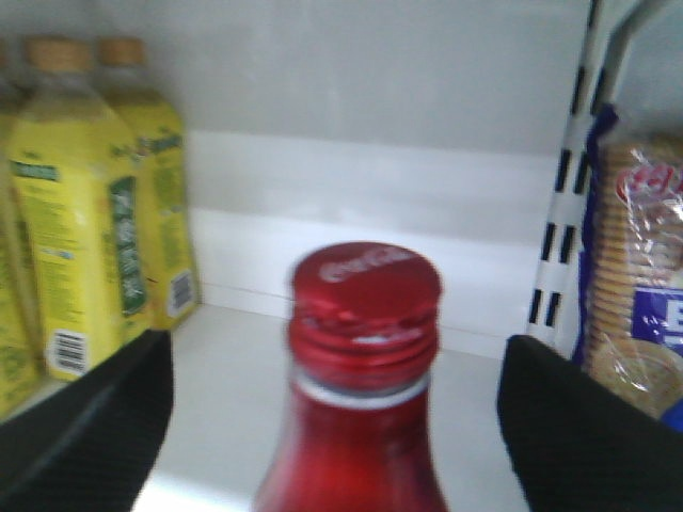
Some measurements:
Could you say whether the coke bottle or the yellow label at (72, 164) is closer to the end effector tips?
=> the coke bottle
